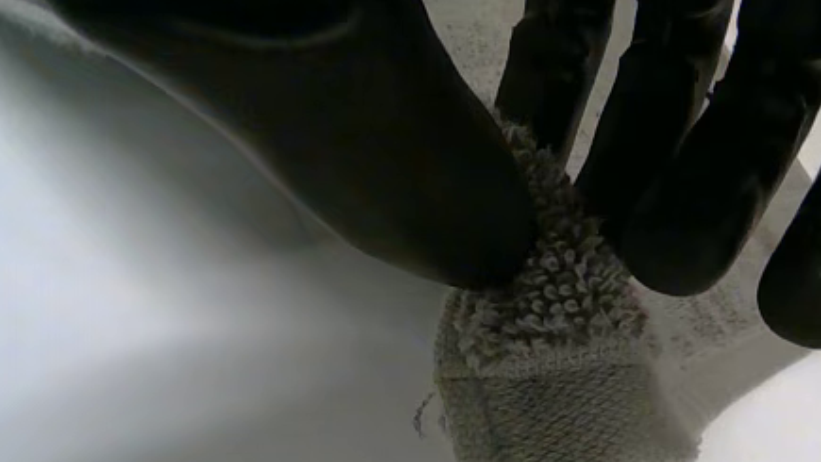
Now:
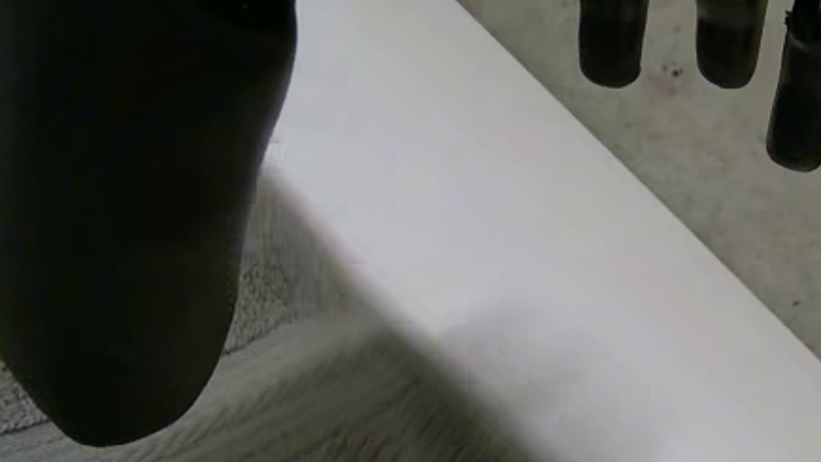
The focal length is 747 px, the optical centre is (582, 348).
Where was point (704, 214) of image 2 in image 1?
out of view
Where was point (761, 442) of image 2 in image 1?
out of view
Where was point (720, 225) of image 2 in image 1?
out of view
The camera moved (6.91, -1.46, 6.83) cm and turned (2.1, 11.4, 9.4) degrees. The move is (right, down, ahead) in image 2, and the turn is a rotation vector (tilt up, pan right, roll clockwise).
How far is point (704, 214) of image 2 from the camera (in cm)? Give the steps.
Match in image 1: out of view, so can't triangulate
Estimated depth ≈ 57.5 cm
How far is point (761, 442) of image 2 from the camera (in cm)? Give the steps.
Match in image 1: out of view, so can't triangulate
Estimated depth ≈ 40.1 cm
